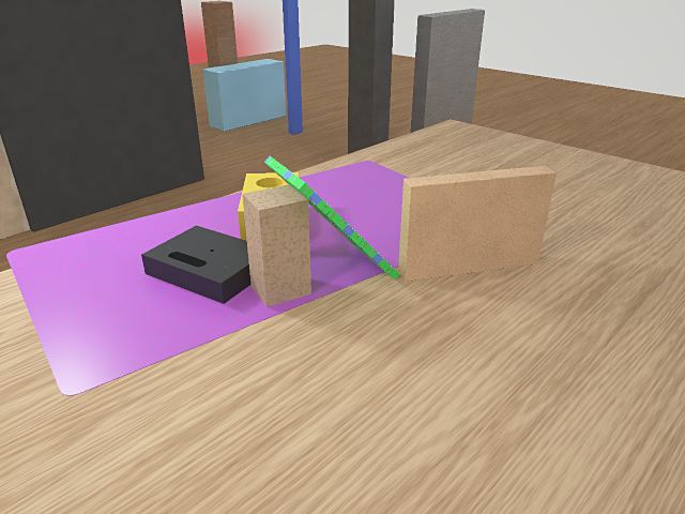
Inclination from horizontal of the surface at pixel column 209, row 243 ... 0 degrees
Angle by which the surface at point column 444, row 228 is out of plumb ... 0 degrees
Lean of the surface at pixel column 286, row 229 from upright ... 0 degrees
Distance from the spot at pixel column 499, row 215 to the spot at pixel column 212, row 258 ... 14 inches
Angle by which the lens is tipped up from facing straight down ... 61 degrees
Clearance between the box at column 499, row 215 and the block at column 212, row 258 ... 6 inches
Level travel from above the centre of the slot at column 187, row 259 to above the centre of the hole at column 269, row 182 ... 8 inches
